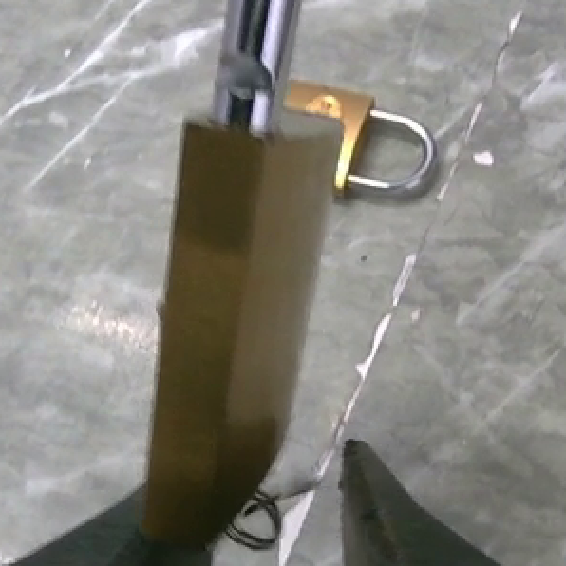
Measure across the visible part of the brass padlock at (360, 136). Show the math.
Real size ≈ 3.4 cm
Opposite edges: (349, 190), (369, 96)
Size in the image = √((369 - 349)² + (190 - 96)²) = 96 px
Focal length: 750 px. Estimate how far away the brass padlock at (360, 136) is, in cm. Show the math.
Distance = focal length × real size / size in the image = 750 × 3.4 / 96 = 26.6 cm
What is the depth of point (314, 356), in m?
0.245
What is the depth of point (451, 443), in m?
0.233
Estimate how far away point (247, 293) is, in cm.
8.2
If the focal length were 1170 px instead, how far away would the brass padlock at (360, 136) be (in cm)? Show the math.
Distance = focal length × real size / size in the image = 1170 × 3.4 / 96 = 41.4 cm
